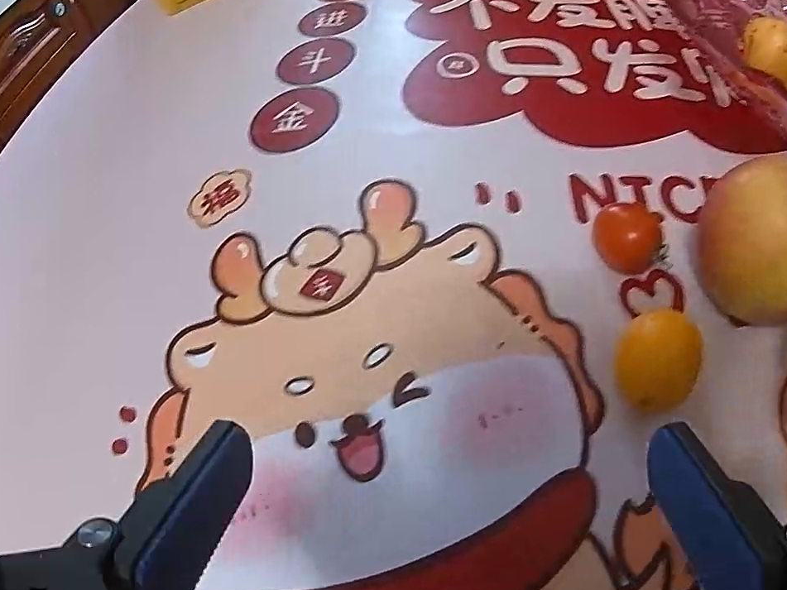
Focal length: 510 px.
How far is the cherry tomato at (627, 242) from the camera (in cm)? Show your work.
Actual span ≈ 2.8 cm
Endpoints: (627, 203), (627, 274)
Span in the image = 274 - 203 = 71 px
Depth = focal length · actual span / span in the image = 510 · 2.8 / 71 = 20.1 cm
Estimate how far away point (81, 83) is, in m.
0.356
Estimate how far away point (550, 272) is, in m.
0.208
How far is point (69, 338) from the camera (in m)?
0.202
